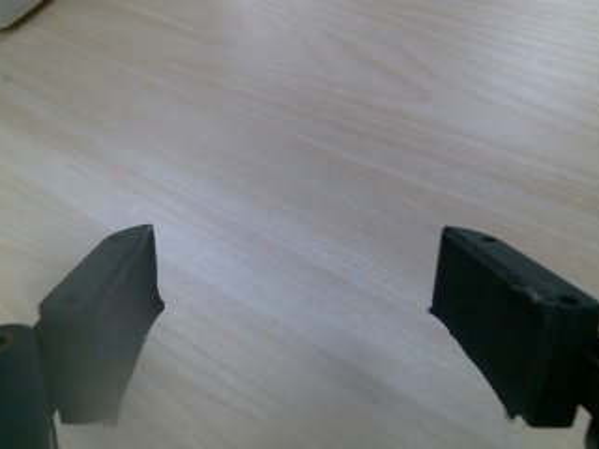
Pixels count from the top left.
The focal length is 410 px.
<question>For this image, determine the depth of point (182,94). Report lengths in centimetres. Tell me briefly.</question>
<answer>The distance from the camera to point (182,94) is 20.1 centimetres.</answer>
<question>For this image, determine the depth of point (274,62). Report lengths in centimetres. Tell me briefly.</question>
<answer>The distance from the camera to point (274,62) is 21.1 centimetres.</answer>
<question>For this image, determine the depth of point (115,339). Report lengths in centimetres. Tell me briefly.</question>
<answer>The distance from the camera to point (115,339) is 7.0 centimetres.</answer>
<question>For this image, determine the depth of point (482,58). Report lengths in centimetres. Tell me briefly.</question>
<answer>The distance from the camera to point (482,58) is 21.5 centimetres.</answer>
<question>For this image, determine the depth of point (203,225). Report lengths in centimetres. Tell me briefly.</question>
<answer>The distance from the camera to point (203,225) is 16.9 centimetres.</answer>
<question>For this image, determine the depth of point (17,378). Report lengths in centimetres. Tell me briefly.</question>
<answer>The distance from the camera to point (17,378) is 5.0 centimetres.</answer>
